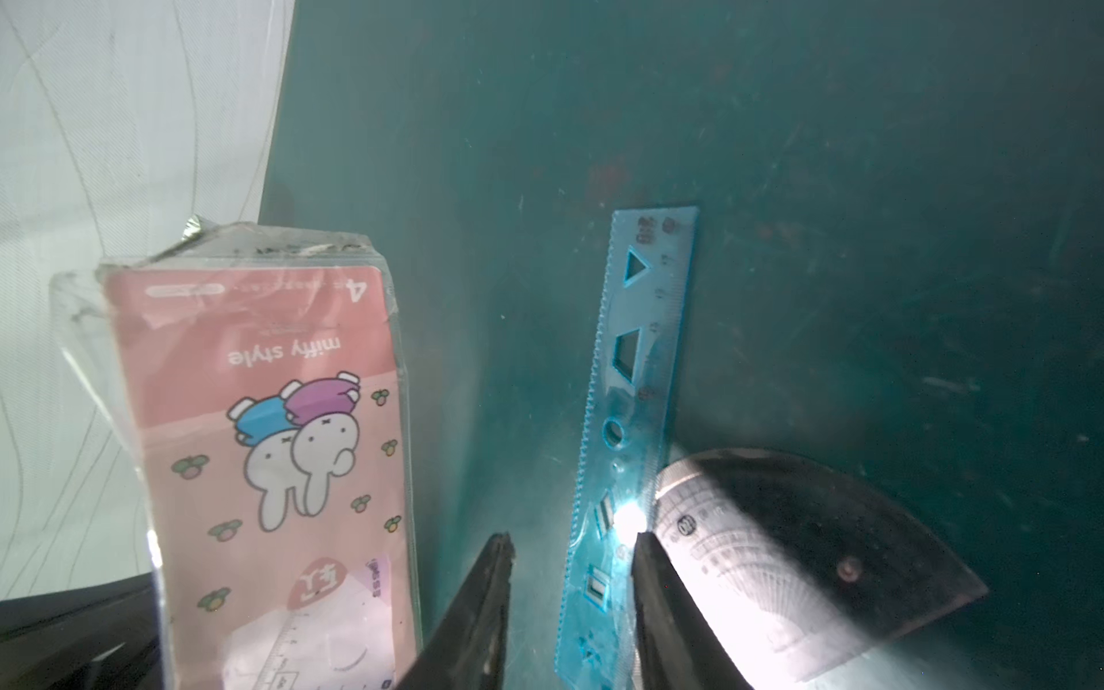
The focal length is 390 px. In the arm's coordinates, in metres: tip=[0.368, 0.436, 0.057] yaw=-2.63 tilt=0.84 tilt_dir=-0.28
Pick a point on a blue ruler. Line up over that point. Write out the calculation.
Blue ruler: pixel (623, 451)
Going straight down, the gripper lands at: (640, 513)
Gap right in the image ≈ -0.006 m
Gap up in the image ≈ 0.018 m
Image right, in the arm's axes = (cos(yaw), sin(yaw)) = (cos(-2.63), sin(-2.63)) = (-0.872, -0.490)
Image up, in the arm's axes = (-sin(yaw), cos(yaw)) = (0.490, -0.872)
Move = gap right * image right + gap up * image up = -0.006 * (-0.872, -0.490) + 0.018 * (0.490, -0.872) = (0.014, -0.013) m
New position = tip + move = (0.368, 0.436) + (0.014, -0.013) = (0.382, 0.423) m
Length of the move = sqrt(0.014^2 + (-0.013)^2) = 0.019 m
Lined up to begin with (within 0.02 m)? 0.019 < 0.02, so yes
